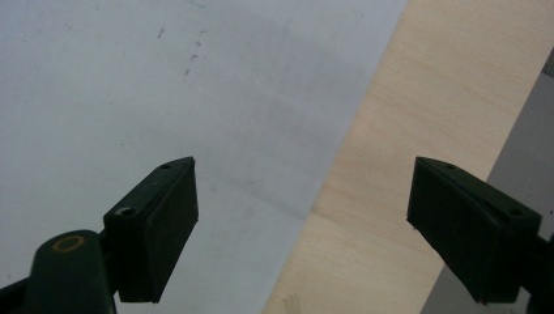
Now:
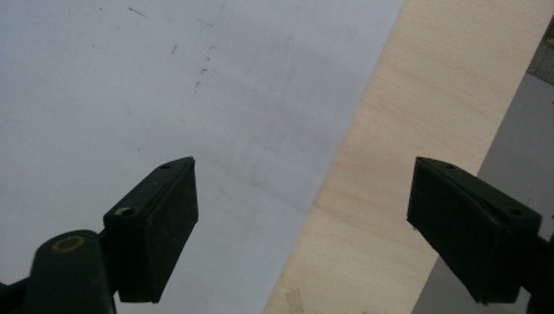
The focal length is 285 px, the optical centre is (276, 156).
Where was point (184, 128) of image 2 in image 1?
[173, 121]
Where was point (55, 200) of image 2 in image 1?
[30, 200]
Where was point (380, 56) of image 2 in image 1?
[388, 43]
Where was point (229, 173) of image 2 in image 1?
[222, 170]
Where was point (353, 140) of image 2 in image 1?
[357, 135]
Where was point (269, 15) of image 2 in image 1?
out of view
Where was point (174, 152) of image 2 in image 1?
[161, 147]
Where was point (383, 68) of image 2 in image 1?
[391, 56]
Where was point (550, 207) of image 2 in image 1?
[550, 202]
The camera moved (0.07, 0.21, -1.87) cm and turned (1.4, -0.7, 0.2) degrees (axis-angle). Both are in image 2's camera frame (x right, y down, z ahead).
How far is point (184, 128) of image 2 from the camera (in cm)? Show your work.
Same point in image 1: (173, 121)
Lens distortion: small
Without the rotation = (173, 121) rotated by (-1.4, 0.7, -0.2) degrees = (177, 129)
Parallax in x = 177 - 184 = -7 px, too small to triangulate
Depth ≈ 21.7 cm
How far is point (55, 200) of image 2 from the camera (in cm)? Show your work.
Same point in image 1: (30, 200)
Lens distortion: small
Without the rotation = (30, 200) rotated by (-1.4, 0.7, -0.2) degrees = (35, 208)
Parallax in x = 35 - 55 = -20 px
Pixels from centre = 35 - 276 = -241 px
Depth = (focal length * move right - pixels from centre * move ahead) / parallax = (285 * 0.07 - (-241) * (-1.87)) / (-20) = (19.95 - 450.67) / (-20) = -430.72 / (-20) = 21.5 cm
